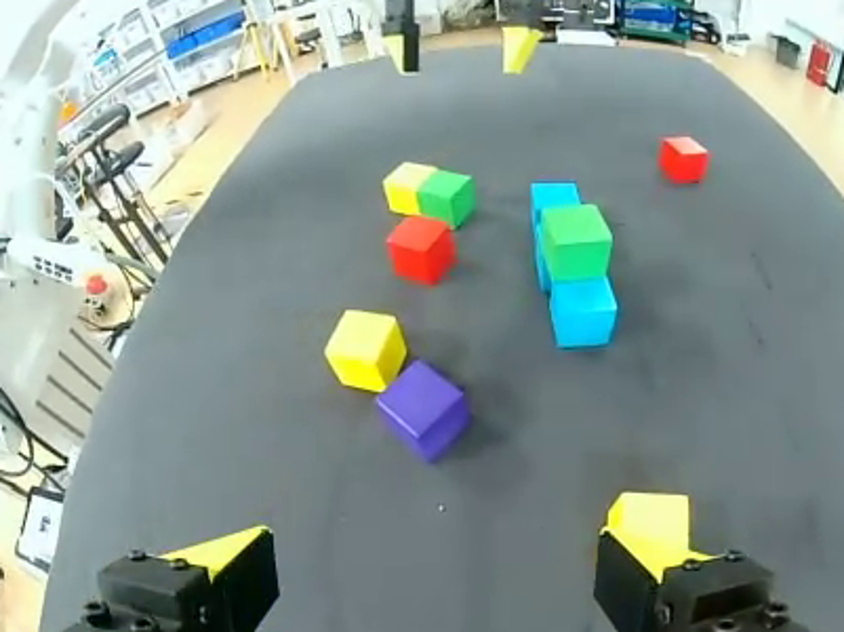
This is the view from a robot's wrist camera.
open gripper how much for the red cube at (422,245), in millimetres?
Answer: Around 40 millimetres, I'd say.
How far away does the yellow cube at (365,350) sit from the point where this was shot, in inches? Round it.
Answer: About 9 inches from the camera.
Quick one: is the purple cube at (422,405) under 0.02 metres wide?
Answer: No
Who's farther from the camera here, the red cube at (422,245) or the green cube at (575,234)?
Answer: Looks like the red cube.
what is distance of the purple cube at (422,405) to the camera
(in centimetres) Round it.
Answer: 20 centimetres from the camera.
